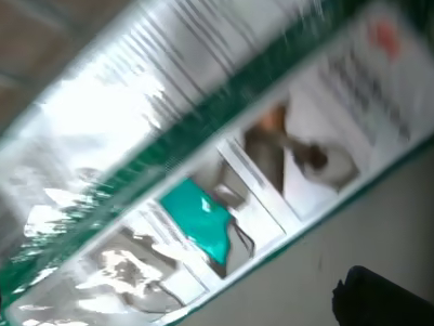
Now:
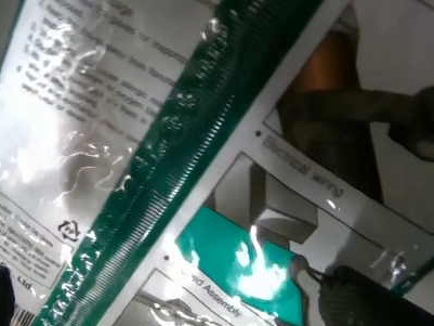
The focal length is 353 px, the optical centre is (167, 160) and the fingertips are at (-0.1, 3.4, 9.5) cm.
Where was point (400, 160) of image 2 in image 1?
[295, 173]
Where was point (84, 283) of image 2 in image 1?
[87, 214]
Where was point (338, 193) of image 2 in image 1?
[262, 185]
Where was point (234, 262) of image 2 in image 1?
[193, 215]
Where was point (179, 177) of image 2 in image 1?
[176, 157]
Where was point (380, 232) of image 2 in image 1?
[277, 212]
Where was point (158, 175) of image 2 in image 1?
[164, 154]
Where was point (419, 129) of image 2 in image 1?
[307, 160]
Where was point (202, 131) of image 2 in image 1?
[198, 134]
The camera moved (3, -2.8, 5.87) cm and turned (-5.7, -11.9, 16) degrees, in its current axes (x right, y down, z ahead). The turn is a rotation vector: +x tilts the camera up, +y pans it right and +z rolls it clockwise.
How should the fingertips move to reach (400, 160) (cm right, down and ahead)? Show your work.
In image 1: (295, 173)
Lens distortion: small
Without the rotation = (295, 173) rotated by (5.7, 11.9, -16) degrees = (380, 87)
Parallax in y = 87 − 160 = -73 px
Pixels from centre = 87 − 160 = -73 px
Depth = (focal length × move down − pixels from centre × move ahead) / parallax = (353 × (-2.8) − (-73) × 5.87) / (-73) = (-988.4 − (-428.51)) / (-73) = -559.89 / (-73) = 7.7 cm
Right of the camera = (x − centre x) × depth / focal length = (400 − 167) × 7.7 / 353 = 5.1 cm
Down from the camera = (y − centre y) × depth / focal length = (160 − 160) × 7.7 / 353 = 0.0 cm
From the fingertips = (right, down, depth) − fingertips = (5.1, 0.0, 7.7) − (-0.1, 3.4, 9.5) = (5.2, -3.4, -1.8) cm
Is that point where the fingertips would close? no
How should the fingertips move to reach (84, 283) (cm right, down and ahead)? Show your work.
In image 1: (87, 214)
Lens distortion: small
Without the rotation = (87, 214) rotated by (5.7, 11.9, -16) degrees = (174, 187)
Parallax in y = 187 − 283 = -96 px
Pixels from centre = 187 − 160 = 27 px
Depth = (focal length × move down − pixels from centre × move ahead) / parallax = (353 × (-2.8) − 27 × 5.87) / (-96) = (-988.4 − 158.49) / (-96) = -1146.89 / (-96) = 11.9 cm
Right of the camera = (x − centre x) × depth / focal length = (84 − 167) × 11.9 / 353 = -2.8 cm
Down from the camera = (y − centre y) × depth / focal length = (283 − 160) × 11.9 / 353 = 4.1 cm
From the fingertips = (right, down, depth) − fingertips = (-2.8, 4.1, 11.9) − (-0.1, 3.4, 9.5) = (-2.7, 0.7, 2.4) cm
Is that point where the fingertips would close? no
